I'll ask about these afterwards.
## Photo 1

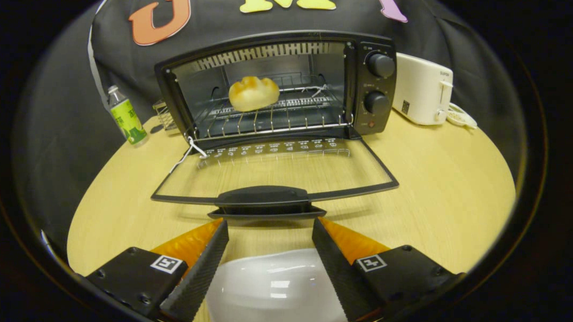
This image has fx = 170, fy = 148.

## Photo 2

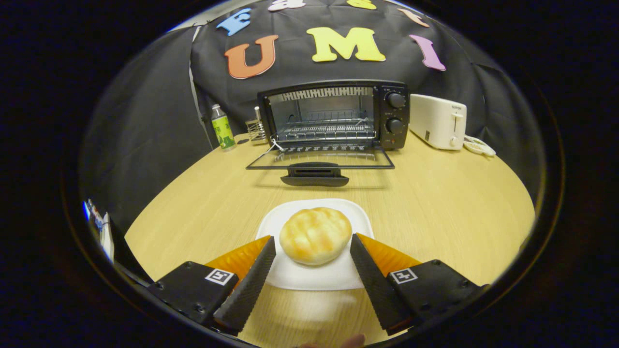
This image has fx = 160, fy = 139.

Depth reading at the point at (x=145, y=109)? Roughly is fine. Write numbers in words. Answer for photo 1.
five hundred millimetres
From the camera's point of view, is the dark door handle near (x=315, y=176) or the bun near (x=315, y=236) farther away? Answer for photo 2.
the dark door handle
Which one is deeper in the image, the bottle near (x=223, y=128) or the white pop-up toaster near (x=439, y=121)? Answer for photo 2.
the bottle
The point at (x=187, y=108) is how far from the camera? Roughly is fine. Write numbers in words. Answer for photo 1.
two hundred twenty-three millimetres
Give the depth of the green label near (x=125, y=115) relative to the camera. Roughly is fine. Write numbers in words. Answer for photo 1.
two hundred seventy-two millimetres
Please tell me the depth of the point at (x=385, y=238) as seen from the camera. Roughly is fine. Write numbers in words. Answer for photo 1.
one hundred forty-seven millimetres
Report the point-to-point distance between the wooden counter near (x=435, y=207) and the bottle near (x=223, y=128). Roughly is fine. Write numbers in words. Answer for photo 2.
six hundred twenty-four millimetres
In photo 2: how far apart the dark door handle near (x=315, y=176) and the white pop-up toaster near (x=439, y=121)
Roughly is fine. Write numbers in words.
three hundred sixty-five millimetres
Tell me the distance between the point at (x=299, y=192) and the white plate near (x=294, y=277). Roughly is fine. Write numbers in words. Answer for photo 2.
one hundred sixty-one millimetres
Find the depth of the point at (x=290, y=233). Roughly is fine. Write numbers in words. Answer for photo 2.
one hundred fifty-one millimetres
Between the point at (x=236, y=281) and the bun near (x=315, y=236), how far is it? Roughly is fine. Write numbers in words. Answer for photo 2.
ninety millimetres
